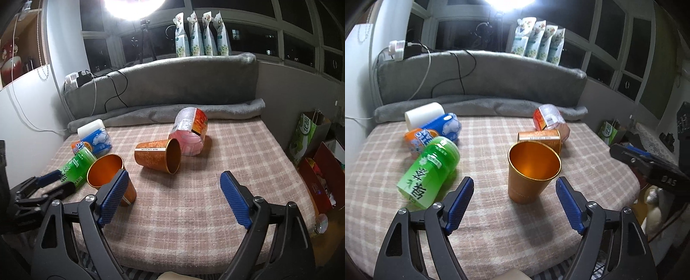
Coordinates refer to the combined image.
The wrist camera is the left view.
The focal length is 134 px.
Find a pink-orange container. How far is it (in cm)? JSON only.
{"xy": [190, 133], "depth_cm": 26.0}
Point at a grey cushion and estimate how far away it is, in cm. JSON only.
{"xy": [172, 86], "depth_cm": 42.3}
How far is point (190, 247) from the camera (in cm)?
14.3
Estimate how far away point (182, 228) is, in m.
0.174
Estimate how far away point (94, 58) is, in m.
0.800
